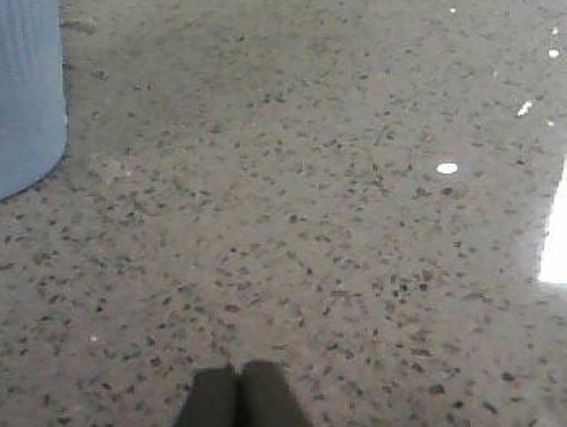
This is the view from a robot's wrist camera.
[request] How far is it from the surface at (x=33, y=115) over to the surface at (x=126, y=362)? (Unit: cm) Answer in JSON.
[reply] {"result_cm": 7.8}
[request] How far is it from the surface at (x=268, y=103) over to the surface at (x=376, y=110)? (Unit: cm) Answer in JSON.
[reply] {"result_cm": 3.4}
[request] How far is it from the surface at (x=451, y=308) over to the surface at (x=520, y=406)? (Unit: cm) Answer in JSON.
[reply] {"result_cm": 2.9}
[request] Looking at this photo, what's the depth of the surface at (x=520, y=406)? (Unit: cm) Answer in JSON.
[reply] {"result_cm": 16.2}
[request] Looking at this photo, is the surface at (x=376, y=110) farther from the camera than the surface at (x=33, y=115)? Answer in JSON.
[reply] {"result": true}
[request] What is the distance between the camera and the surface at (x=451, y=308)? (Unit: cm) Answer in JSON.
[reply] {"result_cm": 18.4}
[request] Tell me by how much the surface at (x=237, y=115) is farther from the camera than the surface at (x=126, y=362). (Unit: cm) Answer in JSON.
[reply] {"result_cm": 8.0}
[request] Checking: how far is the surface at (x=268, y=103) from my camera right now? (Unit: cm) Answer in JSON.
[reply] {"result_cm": 25.6}
